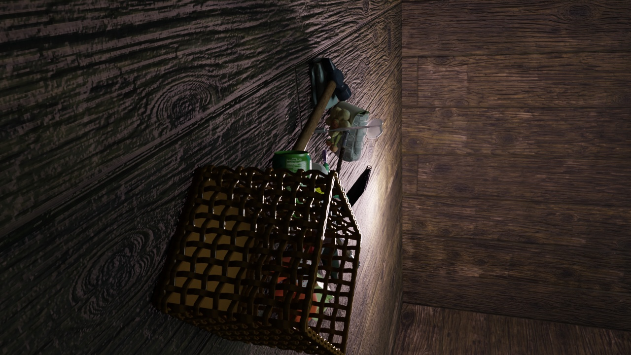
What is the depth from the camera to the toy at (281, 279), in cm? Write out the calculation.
Edge pixels: (310, 246), (315, 313)
Actual size parallel to the image plane ≈ 15.0 cm
Size in the image = √((315 − 310)² + (313 − 246)²) = 67 px
Focal length ≈ 450 px
Distance = focal length × actual size ÷ size in the image = 450 × 15.0 ÷ 67 = 100.7 cm
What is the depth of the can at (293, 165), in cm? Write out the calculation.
Edge pixels: (296, 150), (296, 204)
Actual size parallel to the image plane ≈ 11.4 cm
Size in the image = 204 − 150 = 54 px
Distance = focal length × actual size ÷ size in the image = 450 × 11.4 ÷ 54 = 95.0 cm
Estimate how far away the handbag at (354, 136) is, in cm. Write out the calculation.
Edge pixels: (347, 102), (347, 161)
Actual size parallel to the image plane ≈ 17.5 cm
Size in the image = 161 − 102 = 59 px
Distance = focal length × actual size ÷ size in the image = 450 × 17.5 ÷ 59 = 133.5 cm
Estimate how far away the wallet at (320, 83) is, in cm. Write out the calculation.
Edge pixels: (321, 57), (326, 109)
Actual size parallel to the image plane ≈ 13.7 cm
Size in the image = √((326 − 321)² + (109 − 57)²) = 52 px
Distance = focal length × actual size ÷ size in the image = 450 × 13.7 ÷ 52 = 118.6 cm
